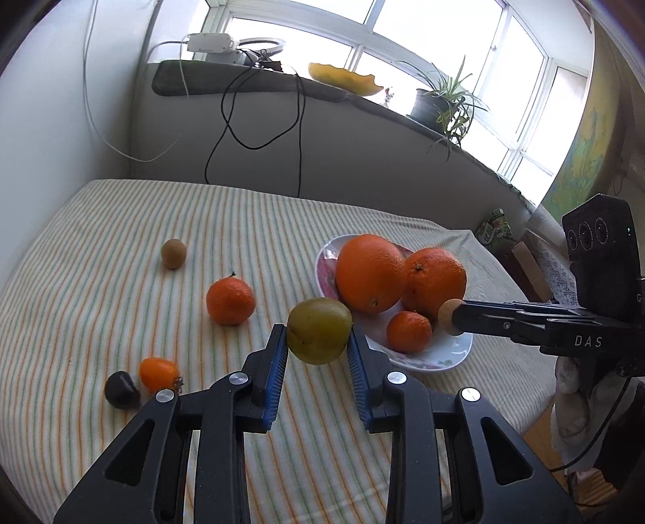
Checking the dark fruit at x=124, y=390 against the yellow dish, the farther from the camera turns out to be the yellow dish.
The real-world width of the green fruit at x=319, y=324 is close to 0.028 metres.
